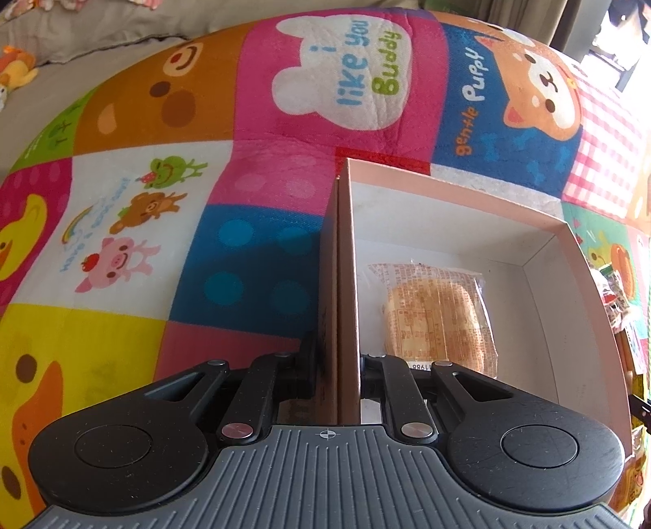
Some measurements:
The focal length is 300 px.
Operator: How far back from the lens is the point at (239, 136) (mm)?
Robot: 261 millimeters
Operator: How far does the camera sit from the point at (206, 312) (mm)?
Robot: 165 millimeters
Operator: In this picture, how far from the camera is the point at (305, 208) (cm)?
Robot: 22.4 centimeters
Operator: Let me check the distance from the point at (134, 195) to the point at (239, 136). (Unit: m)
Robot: 0.116 meters
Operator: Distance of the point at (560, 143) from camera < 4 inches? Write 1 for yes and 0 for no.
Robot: 0
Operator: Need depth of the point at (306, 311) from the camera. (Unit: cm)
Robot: 17.5 centimeters
